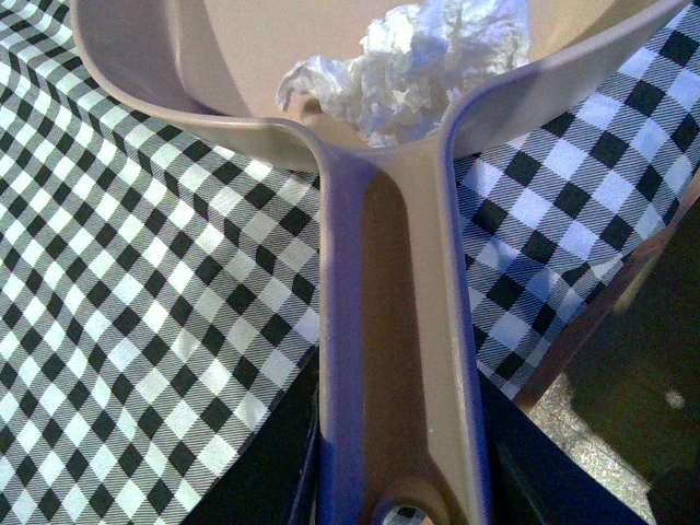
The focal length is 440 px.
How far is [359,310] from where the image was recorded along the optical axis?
9.3 cm

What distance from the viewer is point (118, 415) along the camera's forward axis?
0.18 m

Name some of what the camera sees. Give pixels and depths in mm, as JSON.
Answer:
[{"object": "dustpan handle", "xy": [393, 307], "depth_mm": 94}]

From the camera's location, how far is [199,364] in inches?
6.96

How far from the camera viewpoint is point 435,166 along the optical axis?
9.1cm

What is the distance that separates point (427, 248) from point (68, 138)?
228mm

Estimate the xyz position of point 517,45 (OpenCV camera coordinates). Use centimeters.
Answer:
(6.1, -8.0, 15.5)

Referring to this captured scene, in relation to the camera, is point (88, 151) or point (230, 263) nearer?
point (230, 263)

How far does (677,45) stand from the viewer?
151mm

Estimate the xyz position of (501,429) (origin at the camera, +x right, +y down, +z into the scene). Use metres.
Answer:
(0.026, 0.028, 0.075)

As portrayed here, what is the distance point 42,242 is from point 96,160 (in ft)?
0.17

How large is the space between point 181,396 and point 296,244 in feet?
0.26

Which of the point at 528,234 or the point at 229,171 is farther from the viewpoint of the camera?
the point at 229,171

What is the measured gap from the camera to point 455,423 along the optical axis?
7.5cm

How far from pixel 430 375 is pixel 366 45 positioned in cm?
12.8

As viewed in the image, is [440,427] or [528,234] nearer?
[440,427]

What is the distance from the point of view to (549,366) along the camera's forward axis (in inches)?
6.13

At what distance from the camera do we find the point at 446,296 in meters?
0.08
